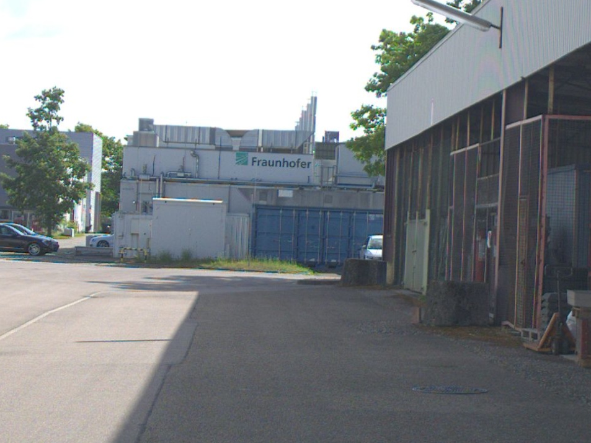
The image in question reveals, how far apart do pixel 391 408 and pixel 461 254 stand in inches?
1146

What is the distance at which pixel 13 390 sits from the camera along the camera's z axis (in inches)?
774

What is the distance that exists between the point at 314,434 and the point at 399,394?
13.6ft

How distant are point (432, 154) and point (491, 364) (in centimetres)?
3136

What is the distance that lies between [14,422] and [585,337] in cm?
1225

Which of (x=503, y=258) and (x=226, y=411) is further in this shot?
(x=503, y=258)

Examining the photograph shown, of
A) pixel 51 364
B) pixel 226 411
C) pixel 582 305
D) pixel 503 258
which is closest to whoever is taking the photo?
pixel 226 411

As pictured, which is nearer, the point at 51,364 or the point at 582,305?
the point at 51,364

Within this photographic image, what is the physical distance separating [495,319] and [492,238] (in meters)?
6.92

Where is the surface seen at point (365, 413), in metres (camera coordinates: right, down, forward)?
(0.58, 1.59, 17.67)

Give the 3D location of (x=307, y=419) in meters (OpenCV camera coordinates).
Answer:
(0.10, 1.58, 17.04)

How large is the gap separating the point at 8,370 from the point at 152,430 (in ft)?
23.2

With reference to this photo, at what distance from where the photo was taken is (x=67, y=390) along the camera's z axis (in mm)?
19492

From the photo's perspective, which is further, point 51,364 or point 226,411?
point 51,364

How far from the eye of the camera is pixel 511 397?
2003 cm

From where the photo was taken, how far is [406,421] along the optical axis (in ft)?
56.4

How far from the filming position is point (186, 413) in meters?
17.2

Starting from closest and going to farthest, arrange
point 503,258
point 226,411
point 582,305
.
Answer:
point 226,411 → point 582,305 → point 503,258

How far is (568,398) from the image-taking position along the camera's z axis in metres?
20.0

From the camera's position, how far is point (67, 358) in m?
24.9

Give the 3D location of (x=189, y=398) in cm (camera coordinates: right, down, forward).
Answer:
(-94, 156, 1880)

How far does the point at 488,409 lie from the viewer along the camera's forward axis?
60.7 feet

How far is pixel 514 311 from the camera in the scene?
34.7m
